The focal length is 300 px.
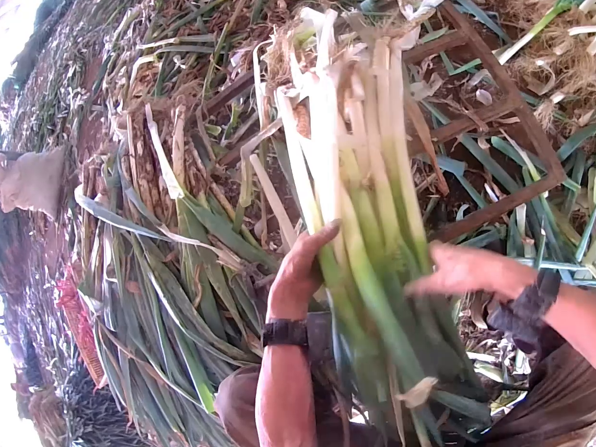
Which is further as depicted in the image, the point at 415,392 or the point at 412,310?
the point at 412,310

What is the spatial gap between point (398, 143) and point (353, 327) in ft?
0.985

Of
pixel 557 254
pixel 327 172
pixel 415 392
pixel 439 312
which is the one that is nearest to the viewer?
pixel 415 392

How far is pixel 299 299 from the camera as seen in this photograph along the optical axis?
0.432m

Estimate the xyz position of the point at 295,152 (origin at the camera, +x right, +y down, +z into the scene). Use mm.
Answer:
(-8, -116, 481)

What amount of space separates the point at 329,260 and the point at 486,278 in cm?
22.6

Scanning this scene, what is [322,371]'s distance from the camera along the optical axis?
1.661 feet

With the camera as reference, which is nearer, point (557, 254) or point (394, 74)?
point (394, 74)

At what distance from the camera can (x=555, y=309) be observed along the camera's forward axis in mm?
207

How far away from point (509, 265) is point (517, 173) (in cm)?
55.4

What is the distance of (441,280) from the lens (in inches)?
13.13

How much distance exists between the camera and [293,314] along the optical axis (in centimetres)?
42.3

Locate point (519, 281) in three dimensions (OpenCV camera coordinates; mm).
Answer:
(238, 65, 251)

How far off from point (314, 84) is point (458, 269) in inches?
14.47

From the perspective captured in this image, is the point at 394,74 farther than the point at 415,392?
Yes

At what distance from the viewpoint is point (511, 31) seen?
24.46 inches

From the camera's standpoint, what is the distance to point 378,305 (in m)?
0.376

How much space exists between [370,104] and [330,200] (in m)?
0.200

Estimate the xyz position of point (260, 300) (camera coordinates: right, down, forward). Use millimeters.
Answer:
(-73, 139, 531)

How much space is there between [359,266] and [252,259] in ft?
0.743

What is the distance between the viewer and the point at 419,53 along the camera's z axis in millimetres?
480

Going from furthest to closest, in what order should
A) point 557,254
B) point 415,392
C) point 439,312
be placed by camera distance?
1. point 557,254
2. point 439,312
3. point 415,392

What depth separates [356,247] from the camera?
0.423 meters
